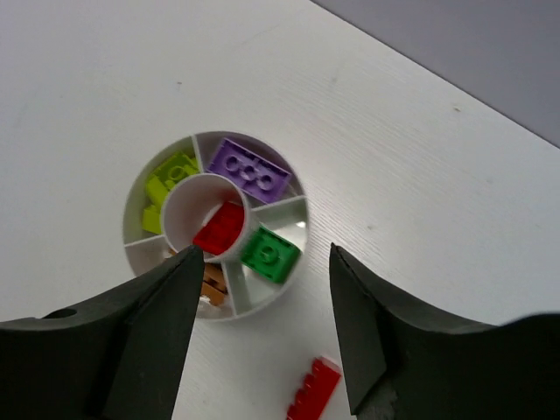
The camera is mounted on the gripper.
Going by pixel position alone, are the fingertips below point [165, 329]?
no
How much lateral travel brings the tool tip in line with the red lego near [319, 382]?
right 1.6 in
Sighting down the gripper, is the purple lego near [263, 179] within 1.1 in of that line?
no
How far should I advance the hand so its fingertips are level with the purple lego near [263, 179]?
around 4.3 in
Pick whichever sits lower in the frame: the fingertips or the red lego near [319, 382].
the red lego near [319, 382]
